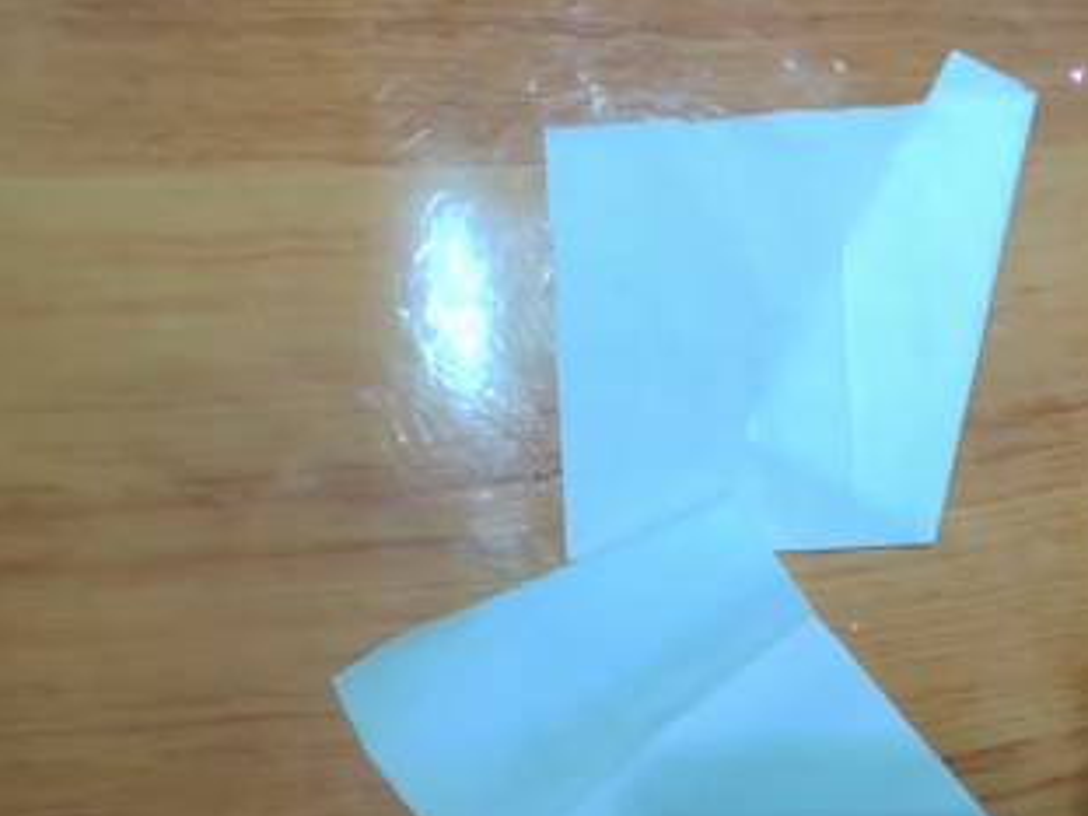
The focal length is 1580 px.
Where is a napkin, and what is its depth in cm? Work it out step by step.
Location: (781, 239)
Edge pixels: (788, 113), (813, 546)
Size in the image = sqrt((813 - 788)**2 + (546 - 113)**2) = 434 px
Actual size ~ 11.6 cm
Depth = focal length * actual size / size in the image = 1580 * 11.6 / 434 = 42.2 cm
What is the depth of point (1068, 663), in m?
0.427
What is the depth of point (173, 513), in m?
0.427
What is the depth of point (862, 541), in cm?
42.5
